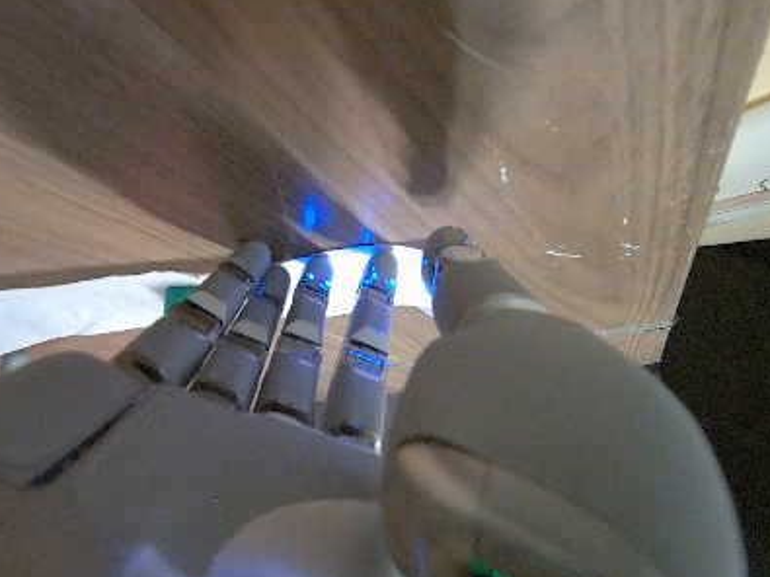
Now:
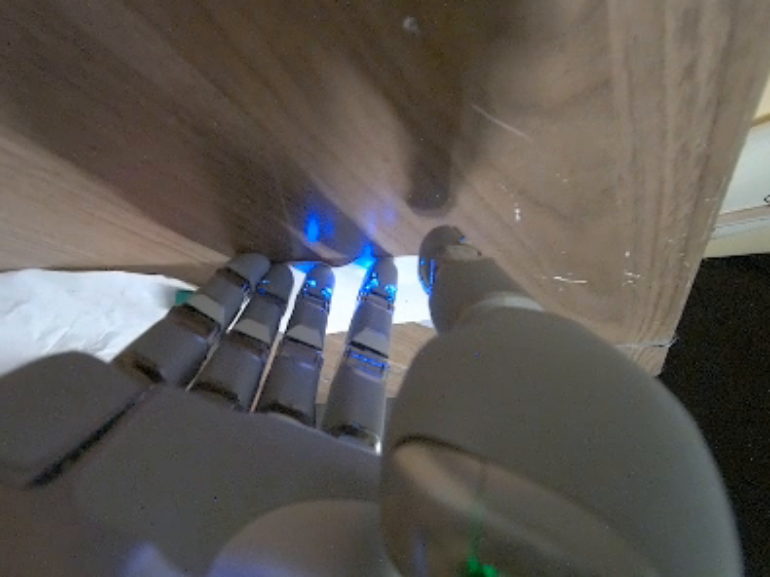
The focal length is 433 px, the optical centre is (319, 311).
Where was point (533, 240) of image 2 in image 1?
[523, 206]
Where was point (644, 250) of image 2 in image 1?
[643, 216]
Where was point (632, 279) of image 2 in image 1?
[630, 251]
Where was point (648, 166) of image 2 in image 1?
[646, 109]
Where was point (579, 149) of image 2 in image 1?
[570, 86]
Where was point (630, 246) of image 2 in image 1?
[628, 211]
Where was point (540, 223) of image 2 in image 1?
[530, 184]
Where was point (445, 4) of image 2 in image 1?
out of view
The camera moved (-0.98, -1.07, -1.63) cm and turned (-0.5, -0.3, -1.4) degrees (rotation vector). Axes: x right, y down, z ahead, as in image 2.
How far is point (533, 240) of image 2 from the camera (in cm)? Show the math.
Match in image 1: (523, 206)
Lens distortion: small, but non-square pixels can throw off triangulation
Estimated depth ~ 20.3 cm
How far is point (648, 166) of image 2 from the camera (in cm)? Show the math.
Match in image 1: (646, 109)
Lens distortion: small, but non-square pixels can throw off triangulation
Estimated depth ~ 15.3 cm
